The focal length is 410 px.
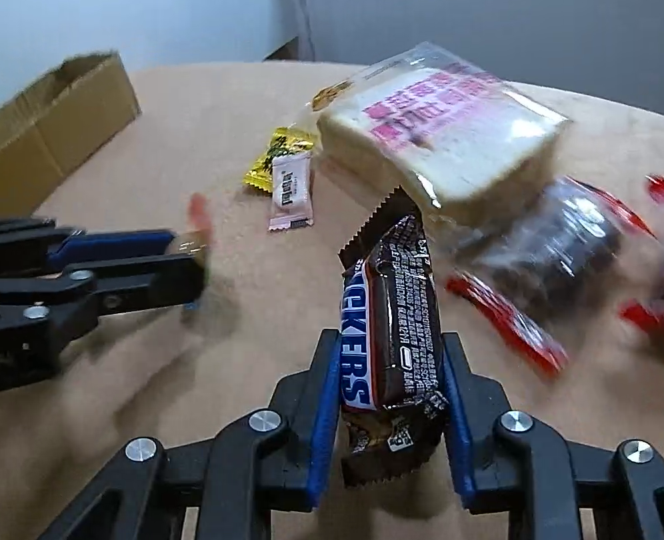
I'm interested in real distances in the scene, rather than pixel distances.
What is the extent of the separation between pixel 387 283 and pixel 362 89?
0.131 metres

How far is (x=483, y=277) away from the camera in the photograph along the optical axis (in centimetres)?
14.7

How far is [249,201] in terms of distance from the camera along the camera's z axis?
219 millimetres

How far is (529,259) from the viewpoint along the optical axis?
5.37 inches

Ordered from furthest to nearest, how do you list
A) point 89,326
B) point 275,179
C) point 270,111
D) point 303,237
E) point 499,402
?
point 270,111
point 275,179
point 303,237
point 89,326
point 499,402

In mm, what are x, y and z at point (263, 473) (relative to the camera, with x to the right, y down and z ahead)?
(-13, 37, 67)

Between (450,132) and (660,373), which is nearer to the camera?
(660,373)

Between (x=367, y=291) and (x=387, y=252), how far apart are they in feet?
0.045

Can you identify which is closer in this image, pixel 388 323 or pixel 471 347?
pixel 388 323

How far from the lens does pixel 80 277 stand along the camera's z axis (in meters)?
0.114

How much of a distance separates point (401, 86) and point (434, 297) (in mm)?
132

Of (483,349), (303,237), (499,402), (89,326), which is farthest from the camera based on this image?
(303,237)

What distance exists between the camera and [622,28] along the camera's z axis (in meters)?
0.438

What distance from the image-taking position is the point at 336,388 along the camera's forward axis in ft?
0.303

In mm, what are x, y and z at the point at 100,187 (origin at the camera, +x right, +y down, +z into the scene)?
(-174, -57, 268)

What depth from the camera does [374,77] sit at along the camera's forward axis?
20.0 centimetres

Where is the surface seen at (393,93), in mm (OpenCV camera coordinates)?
(29, -87, 189)

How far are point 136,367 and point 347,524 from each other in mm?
110

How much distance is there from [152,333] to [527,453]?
0.528ft

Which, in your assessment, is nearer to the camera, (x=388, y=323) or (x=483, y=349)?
(x=388, y=323)

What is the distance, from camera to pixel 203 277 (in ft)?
0.504

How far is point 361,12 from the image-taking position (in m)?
0.654

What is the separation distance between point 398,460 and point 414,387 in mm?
19
